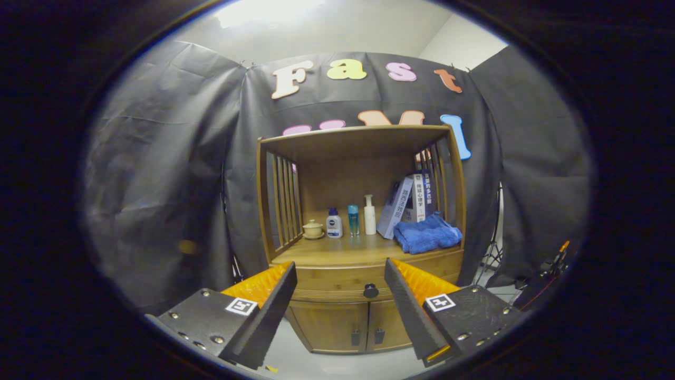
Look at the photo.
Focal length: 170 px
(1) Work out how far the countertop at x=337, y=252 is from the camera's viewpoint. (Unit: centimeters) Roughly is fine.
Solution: 49
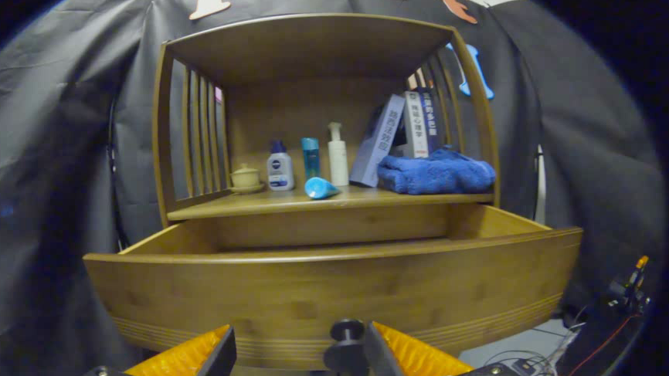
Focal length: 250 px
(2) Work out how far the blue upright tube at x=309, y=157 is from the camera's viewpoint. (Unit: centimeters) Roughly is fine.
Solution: 62
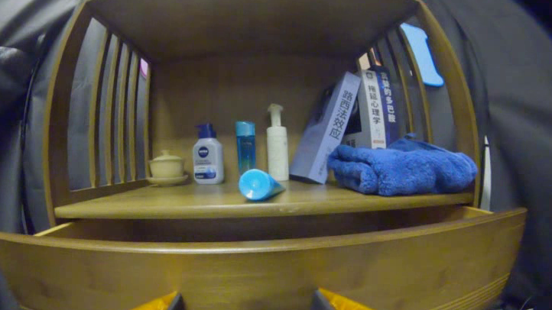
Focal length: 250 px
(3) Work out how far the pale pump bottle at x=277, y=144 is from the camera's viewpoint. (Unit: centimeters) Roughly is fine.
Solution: 52
